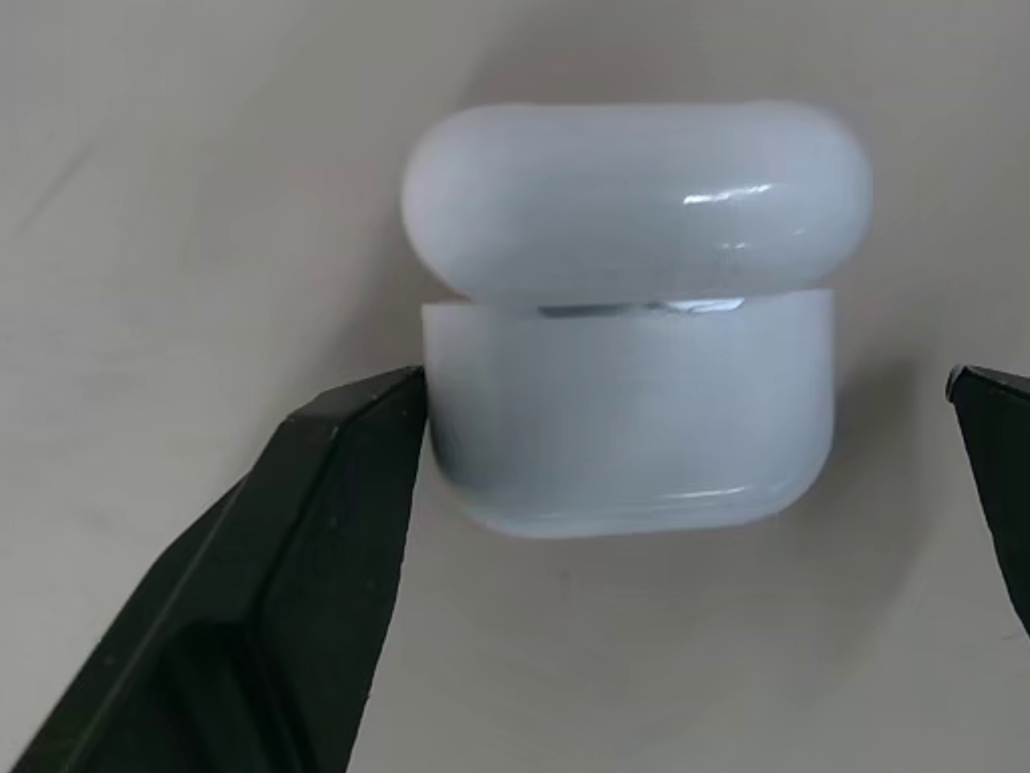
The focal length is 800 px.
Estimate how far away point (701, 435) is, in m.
0.09
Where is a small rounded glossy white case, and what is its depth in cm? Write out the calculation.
Position in the image: (630, 371)
Endpoints: (635, 106), (639, 531)
Apparent span = √((639 - 635)² + (531 - 106)²) = 425 px
True span ≈ 4.4 cm
Distance = focal length × true span / apparent span = 800 × 4.4 / 425 = 8.3 cm
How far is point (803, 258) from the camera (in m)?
0.08
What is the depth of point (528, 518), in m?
0.09
